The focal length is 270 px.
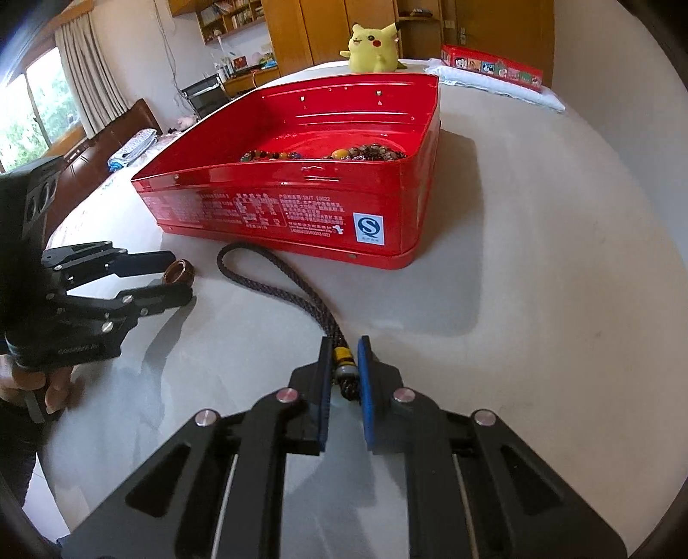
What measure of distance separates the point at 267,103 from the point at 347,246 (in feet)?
0.965

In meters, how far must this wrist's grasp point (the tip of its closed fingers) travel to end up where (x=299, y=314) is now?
0.033

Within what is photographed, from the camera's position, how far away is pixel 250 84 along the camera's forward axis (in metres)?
1.907

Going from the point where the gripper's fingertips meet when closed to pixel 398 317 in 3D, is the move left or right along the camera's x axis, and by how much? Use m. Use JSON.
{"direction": "right", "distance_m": 0.025}

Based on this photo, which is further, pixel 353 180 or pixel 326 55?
pixel 326 55

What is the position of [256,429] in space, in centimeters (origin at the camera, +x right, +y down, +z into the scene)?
(-2.5, 4.1, 6.2)

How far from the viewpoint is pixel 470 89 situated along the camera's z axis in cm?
39.5

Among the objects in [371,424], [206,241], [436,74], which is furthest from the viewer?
[436,74]

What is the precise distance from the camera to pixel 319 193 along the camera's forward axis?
0.121 meters

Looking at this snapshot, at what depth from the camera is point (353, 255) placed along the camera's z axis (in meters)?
0.147

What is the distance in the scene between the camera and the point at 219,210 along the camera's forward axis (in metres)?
0.157

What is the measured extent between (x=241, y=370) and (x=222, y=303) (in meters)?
0.047

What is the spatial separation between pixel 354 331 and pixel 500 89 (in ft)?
1.978

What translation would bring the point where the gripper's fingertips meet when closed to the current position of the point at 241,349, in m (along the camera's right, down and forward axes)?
(-0.056, -0.001, 0.001)

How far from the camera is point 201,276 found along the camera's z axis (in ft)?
0.549

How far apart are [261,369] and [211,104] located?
8.528 ft

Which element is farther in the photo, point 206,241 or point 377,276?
point 206,241

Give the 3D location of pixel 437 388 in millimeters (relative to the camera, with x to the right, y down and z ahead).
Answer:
(40, 47, 104)

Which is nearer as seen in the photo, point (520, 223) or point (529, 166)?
point (520, 223)

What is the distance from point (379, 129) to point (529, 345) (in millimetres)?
271

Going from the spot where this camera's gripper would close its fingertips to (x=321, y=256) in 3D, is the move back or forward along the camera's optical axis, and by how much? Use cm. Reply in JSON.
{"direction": "forward", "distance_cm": 3.0}

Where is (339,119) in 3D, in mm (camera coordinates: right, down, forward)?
(-8, -205, 289)

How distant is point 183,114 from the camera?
2.053 metres

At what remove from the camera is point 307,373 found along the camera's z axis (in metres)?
0.093

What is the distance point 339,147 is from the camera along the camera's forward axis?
253 mm

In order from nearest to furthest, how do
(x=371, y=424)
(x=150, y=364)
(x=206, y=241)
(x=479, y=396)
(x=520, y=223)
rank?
1. (x=371, y=424)
2. (x=479, y=396)
3. (x=150, y=364)
4. (x=520, y=223)
5. (x=206, y=241)

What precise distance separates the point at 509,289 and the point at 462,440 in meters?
0.097
